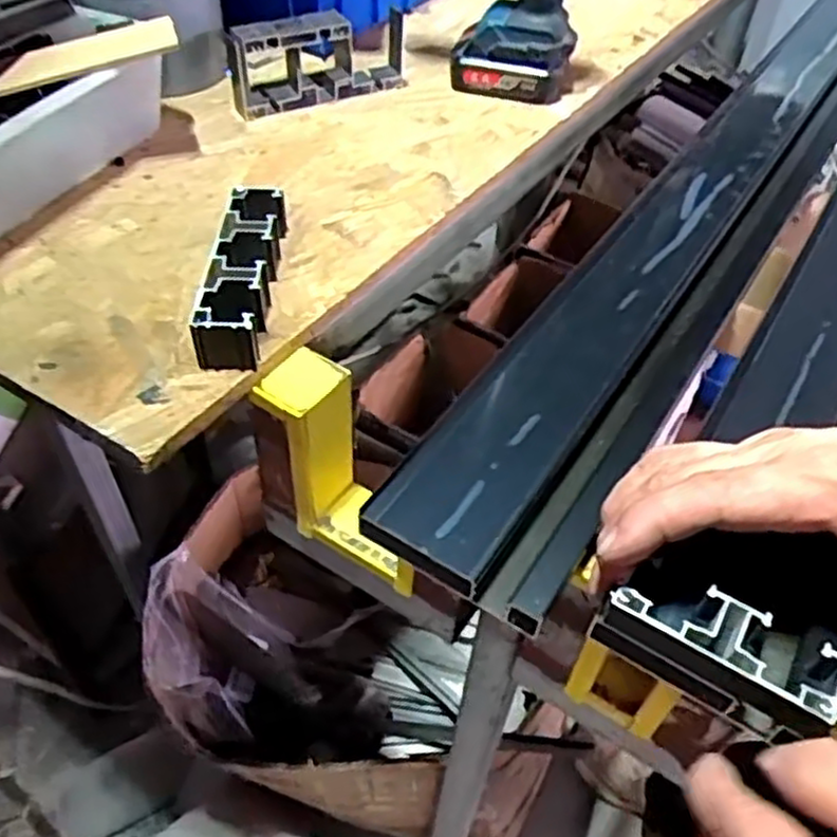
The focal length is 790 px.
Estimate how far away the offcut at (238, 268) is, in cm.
45.3
